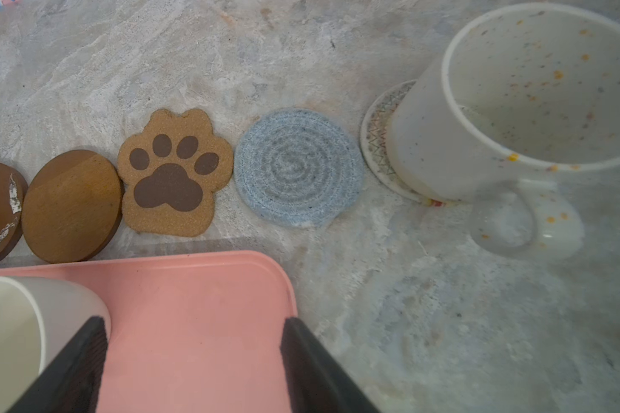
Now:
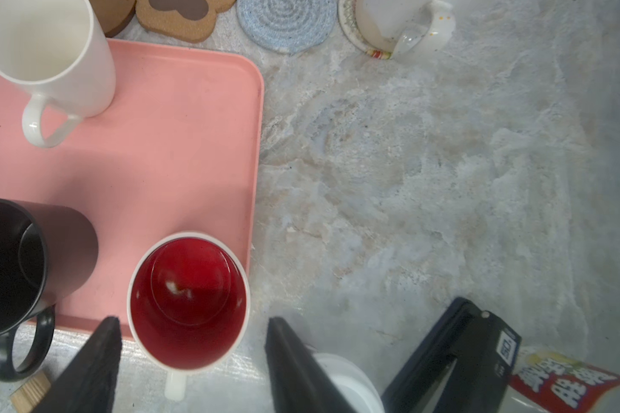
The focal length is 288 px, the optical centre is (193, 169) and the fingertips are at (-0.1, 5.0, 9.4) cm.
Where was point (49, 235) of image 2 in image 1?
out of view
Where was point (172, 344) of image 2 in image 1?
out of view
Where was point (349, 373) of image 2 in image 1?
out of view
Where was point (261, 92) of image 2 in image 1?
[290, 295]
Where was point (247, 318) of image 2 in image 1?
out of view
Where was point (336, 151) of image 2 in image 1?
[425, 365]
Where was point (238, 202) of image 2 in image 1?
out of view
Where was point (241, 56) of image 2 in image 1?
[254, 251]
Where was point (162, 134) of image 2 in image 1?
[175, 377]
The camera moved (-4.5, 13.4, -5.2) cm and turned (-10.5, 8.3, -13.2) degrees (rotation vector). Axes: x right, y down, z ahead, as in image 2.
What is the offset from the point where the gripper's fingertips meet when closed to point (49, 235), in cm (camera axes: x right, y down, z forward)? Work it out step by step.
In image 1: out of view, so can't triangulate
Depth ≈ 19.6 cm
Right of the camera ≈ -9.7 cm
Down from the camera ≈ 4.2 cm
From the fingertips = (right, down, depth) − fingertips = (-9.7, 4.2, 19.6) − (-0.1, 5.0, 9.4) = (-9.6, -0.8, 10.2) cm
Between the fingers? no
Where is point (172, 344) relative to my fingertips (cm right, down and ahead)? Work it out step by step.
In image 1: out of view, so can't triangulate
Depth ≈ 22.1 cm
Right of the camera ≈ -1.6 cm
Down from the camera ≈ 12.7 cm
From the fingertips = (right, down, depth) − fingertips = (-1.6, 12.7, 22.1) − (-0.1, 5.0, 9.4) = (-1.5, 7.7, 12.7) cm
Between the fingers? no
